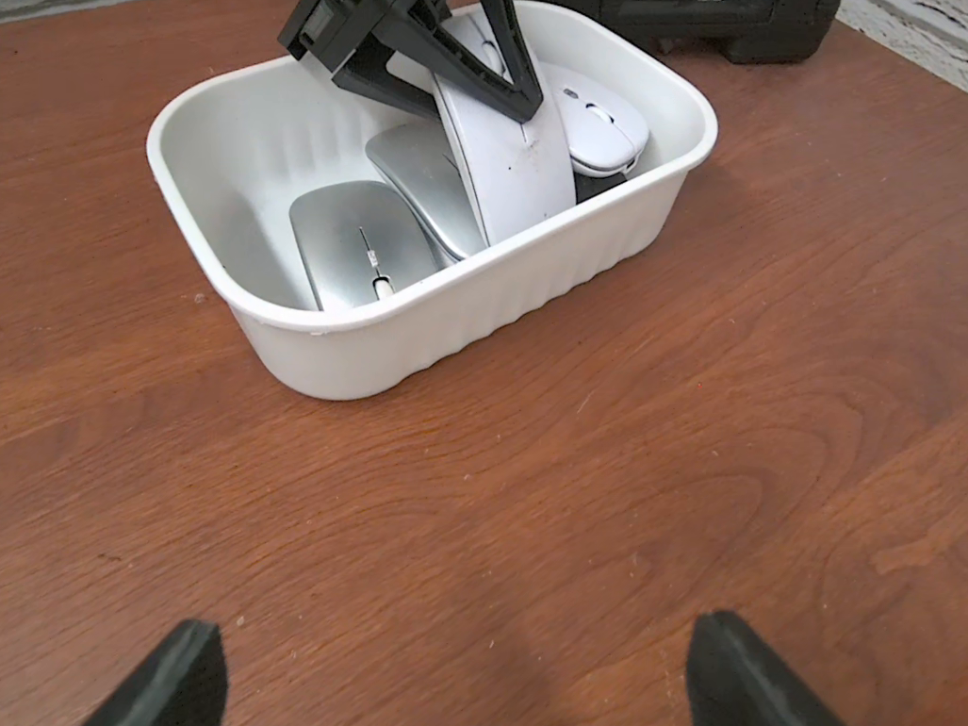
Input: The gripper must shift which way to line up with the mouse @ (518, 170), left or right?
Output: Right.
Input: What is the remaining forward travel for the fingers to reach the box @ (467, 316)? No need to be exact.
Output: 0.16 meters.
Input: Determine the axial distance between the fingertips and the mouse @ (518, 170). No need to be exact.
Output: 0.22 meters.
